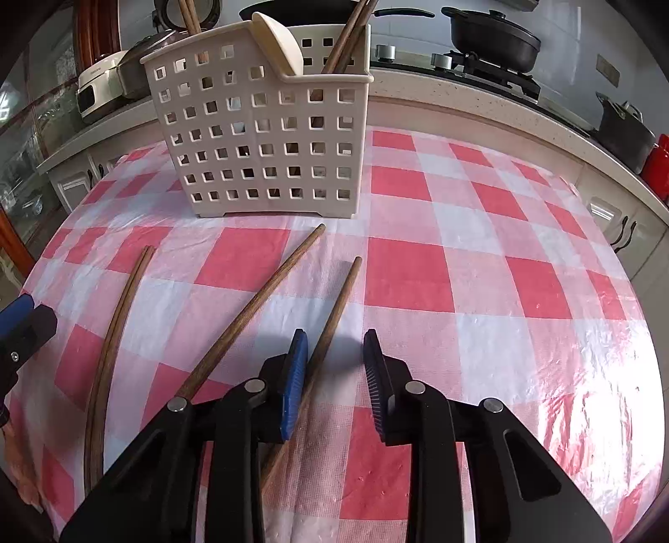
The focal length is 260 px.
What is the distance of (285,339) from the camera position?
0.13 m

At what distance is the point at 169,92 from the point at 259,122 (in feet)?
0.23

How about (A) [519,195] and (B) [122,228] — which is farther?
(A) [519,195]

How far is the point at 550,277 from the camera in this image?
0.533ft

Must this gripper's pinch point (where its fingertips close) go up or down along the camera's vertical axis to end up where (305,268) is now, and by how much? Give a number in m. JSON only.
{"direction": "up", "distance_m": 0.042}

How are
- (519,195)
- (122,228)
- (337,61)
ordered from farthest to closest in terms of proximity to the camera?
(519,195) → (122,228) → (337,61)

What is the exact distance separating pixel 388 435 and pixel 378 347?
4.2cm

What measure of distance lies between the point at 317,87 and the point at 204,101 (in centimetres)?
7.4

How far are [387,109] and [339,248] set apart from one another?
0.27 m

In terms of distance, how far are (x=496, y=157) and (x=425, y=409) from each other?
1.297 ft

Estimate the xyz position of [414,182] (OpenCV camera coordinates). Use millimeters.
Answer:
(78, -93, 237)

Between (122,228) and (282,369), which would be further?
(122,228)

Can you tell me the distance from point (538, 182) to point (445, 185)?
19.3 cm

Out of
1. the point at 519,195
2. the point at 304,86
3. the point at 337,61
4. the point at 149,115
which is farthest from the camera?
the point at 149,115

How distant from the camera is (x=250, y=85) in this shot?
0.376 ft

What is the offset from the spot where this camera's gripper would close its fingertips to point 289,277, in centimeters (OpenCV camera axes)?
(-3.0, -3.6, 3.1)

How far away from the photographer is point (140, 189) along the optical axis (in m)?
0.25

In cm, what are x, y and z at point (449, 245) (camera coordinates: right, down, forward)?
(8.6, -2.3, 18.1)

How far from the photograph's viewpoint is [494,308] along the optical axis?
14.6 cm

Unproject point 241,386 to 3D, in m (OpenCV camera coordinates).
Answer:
(-0.031, 0.036, 0.075)

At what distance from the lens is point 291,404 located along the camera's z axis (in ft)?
0.25

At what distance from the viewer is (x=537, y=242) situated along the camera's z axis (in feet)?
0.62

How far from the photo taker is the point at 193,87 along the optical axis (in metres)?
0.11

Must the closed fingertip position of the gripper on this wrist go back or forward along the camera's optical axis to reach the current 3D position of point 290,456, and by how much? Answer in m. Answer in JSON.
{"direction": "back", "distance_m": 0.034}

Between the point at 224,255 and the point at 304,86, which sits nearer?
the point at 304,86

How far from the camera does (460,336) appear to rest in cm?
13.5

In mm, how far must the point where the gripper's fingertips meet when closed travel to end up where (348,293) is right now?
36
